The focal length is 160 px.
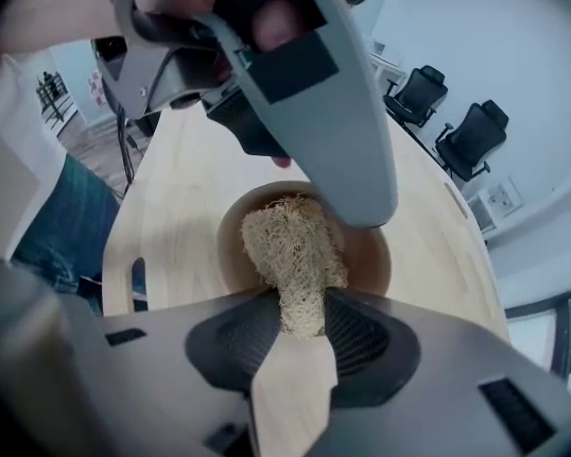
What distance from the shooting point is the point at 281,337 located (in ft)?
0.520

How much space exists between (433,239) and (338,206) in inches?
12.06

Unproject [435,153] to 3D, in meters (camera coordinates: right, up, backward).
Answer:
(1.889, 0.906, -1.357)

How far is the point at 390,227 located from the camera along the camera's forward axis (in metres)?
0.223

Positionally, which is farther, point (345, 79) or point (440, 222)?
point (440, 222)

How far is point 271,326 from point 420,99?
2.436 meters

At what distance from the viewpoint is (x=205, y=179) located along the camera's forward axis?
21.5 cm

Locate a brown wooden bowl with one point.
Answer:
(374, 259)

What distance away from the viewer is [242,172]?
0.739 ft

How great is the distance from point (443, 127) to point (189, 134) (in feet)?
8.236

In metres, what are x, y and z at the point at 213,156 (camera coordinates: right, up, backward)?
(-0.117, 0.111, -0.232)

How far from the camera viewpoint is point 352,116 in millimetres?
30

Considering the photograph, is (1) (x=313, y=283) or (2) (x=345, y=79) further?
(1) (x=313, y=283)

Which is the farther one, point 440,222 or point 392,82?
point 392,82

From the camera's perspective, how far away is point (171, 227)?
18.3cm

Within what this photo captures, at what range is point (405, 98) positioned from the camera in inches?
48.25

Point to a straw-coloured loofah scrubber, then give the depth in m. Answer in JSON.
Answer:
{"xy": [290, 244], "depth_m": 0.104}

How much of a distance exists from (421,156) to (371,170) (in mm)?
496

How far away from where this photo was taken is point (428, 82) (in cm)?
94.5
